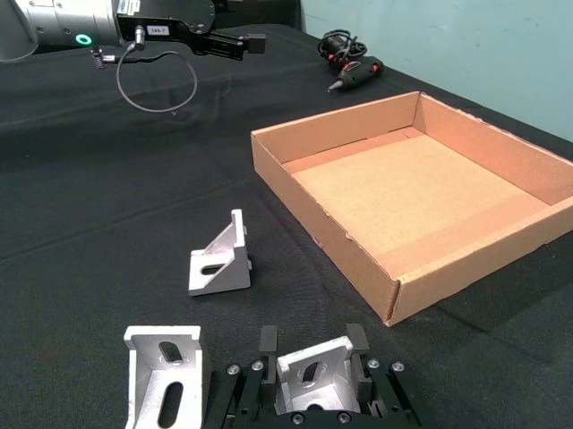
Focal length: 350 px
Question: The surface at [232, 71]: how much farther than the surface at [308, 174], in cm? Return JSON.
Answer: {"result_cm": 23.2}

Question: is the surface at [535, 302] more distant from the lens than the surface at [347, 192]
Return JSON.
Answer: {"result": false}

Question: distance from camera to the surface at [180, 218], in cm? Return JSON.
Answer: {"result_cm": 29.0}

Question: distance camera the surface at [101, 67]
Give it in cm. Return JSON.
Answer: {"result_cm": 40.6}

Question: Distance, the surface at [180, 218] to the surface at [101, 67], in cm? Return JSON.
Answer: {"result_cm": 24.6}

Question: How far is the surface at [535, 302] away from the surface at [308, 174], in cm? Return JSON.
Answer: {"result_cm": 20.1}

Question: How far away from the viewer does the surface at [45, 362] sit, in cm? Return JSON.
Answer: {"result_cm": 19.7}

